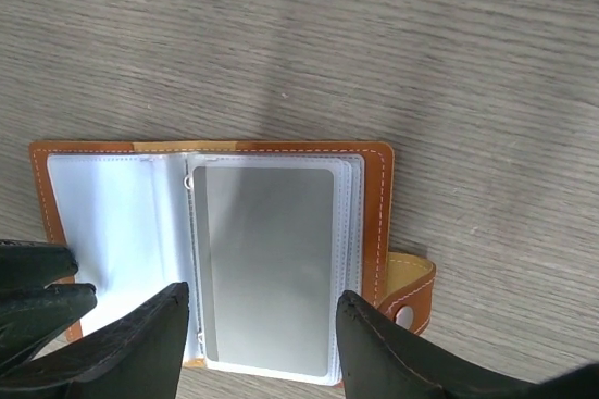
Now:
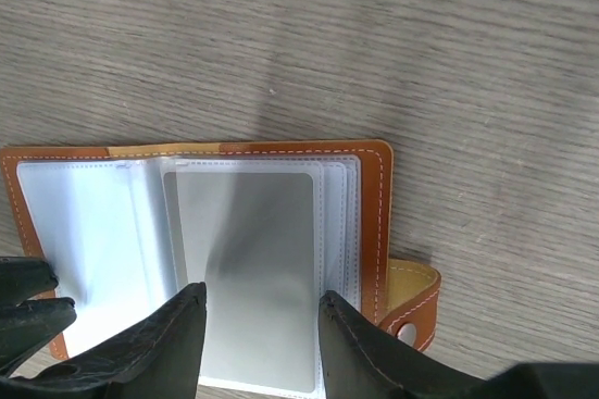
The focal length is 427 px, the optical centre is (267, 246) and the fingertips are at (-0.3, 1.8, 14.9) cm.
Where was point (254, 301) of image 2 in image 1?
[264, 289]
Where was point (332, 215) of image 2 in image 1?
[337, 210]
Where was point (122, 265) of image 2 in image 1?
[141, 255]
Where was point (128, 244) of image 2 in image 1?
[148, 234]
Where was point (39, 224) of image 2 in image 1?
[64, 213]
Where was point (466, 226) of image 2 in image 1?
[461, 219]
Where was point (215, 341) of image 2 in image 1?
[227, 328]
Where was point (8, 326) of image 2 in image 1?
[36, 306]
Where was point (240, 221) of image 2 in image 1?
[254, 213]
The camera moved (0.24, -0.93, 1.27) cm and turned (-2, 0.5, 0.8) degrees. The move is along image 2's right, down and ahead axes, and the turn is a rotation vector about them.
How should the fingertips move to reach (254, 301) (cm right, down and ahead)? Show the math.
In image 1: (264, 289)
Lens distortion: small
With the camera's turn undone = (264, 289) rotated by (2, -0.5, -0.8) degrees = (261, 274)
Shift in y = 274 - 301 = -27 px
Pixels from centre = 274 - 246 = 28 px
Depth = (focal length * move down - pixels from centre * move ahead) / shift = (427 * (-0.93) - 28 * 1.27) / (-27) = (-397.11 - 35.56) / (-27) = -432.67 / (-27) = 16.0 cm
Right of the camera = (x - centre x) * depth / focal length = (254 - 267) * 16.0 / 427 = -0.5 cm
Down from the camera = (y - centre y) * depth / focal length = (301 - 246) * 16.0 / 427 = 2.1 cm
From the fingertips = (right, down, depth) - fingertips = (-0.5, 2.1, 16.0) - (-0.3, 1.8, 14.9) = (-0.2, 0.3, 1.1) cm
If I closed now, would that point be between the fingertips? yes
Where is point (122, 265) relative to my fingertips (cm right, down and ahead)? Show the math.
In image 1: (141, 255)
Lens distortion: small
With the camera's turn undone = (141, 255) rotated by (2, -0.5, -0.8) degrees = (137, 242)
Shift in y = 242 - 265 = -23 px
Pixels from centre = 242 - 246 = -4 px
Depth = (focal length * move down - pixels from centre * move ahead) / shift = (427 * (-0.93) - (-4) * 1.27) / (-23) = (-397.11 - (-5.08)) / (-23) = -392.03 / (-23) = 17.0 cm
Right of the camera = (x - centre x) * depth / focal length = (122 - 267) * 17.0 / 427 = -5.8 cm
Down from the camera = (y - centre y) * depth / focal length = (265 - 246) * 17.0 / 427 = 0.8 cm
From the fingertips = (right, down, depth) - fingertips = (-5.8, 0.8, 17.0) - (-0.3, 1.8, 14.9) = (-5.5, -1.0, 2.1) cm
If I closed now, would that point be between the fingertips? no
